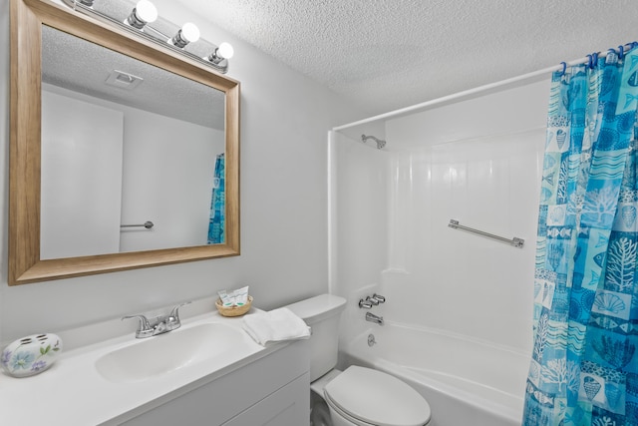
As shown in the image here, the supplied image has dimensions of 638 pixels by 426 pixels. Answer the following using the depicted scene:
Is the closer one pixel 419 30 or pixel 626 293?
pixel 626 293

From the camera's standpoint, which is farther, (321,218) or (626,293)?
(321,218)

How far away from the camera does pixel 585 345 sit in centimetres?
111

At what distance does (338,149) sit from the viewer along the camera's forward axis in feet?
6.63

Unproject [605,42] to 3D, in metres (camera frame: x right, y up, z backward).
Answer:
(1.57, 0.93, -1.49)

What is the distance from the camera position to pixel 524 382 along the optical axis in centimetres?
186

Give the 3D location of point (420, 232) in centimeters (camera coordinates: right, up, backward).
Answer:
(92, -18, -247)

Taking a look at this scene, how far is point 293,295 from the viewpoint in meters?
1.72

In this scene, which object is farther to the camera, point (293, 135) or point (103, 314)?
point (293, 135)

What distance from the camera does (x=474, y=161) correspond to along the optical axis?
222 cm

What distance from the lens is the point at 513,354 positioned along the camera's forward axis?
198 centimetres

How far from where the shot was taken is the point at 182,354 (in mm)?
1115

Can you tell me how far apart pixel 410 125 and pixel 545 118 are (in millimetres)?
992

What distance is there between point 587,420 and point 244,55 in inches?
89.3

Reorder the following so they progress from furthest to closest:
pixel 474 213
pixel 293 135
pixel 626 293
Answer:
pixel 474 213, pixel 293 135, pixel 626 293

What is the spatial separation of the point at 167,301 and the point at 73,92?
86 cm

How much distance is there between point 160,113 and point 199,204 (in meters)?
0.42

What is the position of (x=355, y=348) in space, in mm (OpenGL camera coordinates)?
(269, -1001, -2014)

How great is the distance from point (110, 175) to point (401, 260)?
2.26 meters

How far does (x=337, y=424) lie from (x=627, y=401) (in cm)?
117

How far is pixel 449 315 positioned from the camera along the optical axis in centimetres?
229

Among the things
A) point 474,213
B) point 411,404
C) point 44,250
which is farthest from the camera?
point 474,213

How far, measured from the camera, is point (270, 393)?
1.00m
